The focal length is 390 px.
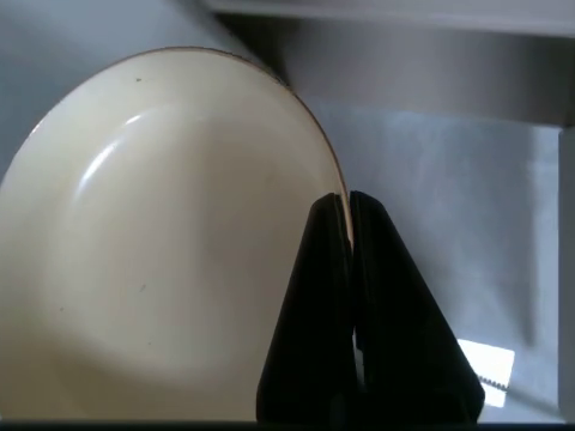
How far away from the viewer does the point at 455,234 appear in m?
0.67

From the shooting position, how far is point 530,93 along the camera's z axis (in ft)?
1.77

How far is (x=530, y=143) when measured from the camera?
0.64 metres

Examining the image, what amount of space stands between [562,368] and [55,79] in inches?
36.26

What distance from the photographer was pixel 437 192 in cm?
68.2

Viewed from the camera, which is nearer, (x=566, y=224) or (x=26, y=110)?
(x=566, y=224)

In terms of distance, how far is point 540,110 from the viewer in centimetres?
54.7

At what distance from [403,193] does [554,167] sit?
0.832 feet

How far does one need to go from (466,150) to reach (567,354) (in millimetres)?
353

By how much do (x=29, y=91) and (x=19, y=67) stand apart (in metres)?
0.04

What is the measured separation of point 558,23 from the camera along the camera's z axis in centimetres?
27.7

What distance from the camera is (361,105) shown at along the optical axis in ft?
2.34

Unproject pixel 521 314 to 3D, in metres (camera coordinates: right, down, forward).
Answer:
(0.403, 0.170, 0.643)

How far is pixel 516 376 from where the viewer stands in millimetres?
647

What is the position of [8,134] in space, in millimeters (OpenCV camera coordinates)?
(-443, -129, 656)

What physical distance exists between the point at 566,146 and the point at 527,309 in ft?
0.96

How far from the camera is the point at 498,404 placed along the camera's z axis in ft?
2.16

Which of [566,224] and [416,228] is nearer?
[566,224]

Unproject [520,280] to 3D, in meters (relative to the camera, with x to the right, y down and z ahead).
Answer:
(0.401, 0.112, 0.643)

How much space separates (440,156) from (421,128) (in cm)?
6.1
